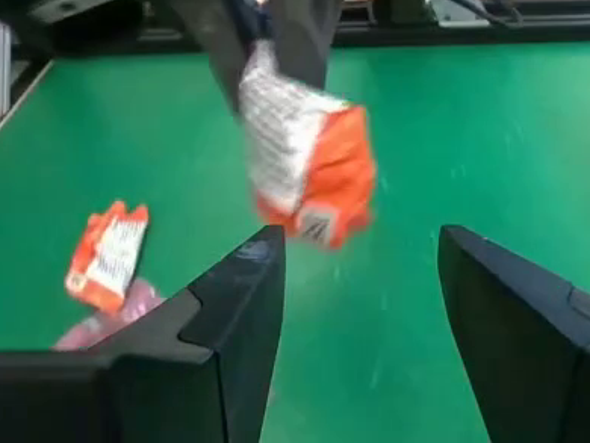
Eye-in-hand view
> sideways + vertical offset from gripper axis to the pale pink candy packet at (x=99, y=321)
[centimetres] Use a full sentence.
The alignment correction needed for the pale pink candy packet at (x=99, y=321) in the end effector's frame is 14 centimetres left and 12 centimetres down.
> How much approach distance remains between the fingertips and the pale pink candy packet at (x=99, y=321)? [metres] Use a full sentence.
Only counting the approach direction, the pale pink candy packet at (x=99, y=321) is forward of the fingertip plane by 0.13 metres.
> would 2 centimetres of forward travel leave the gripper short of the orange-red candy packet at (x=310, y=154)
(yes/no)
no
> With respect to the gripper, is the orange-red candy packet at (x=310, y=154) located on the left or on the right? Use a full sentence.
In this image, the orange-red candy packet at (x=310, y=154) sits on the gripper's left.
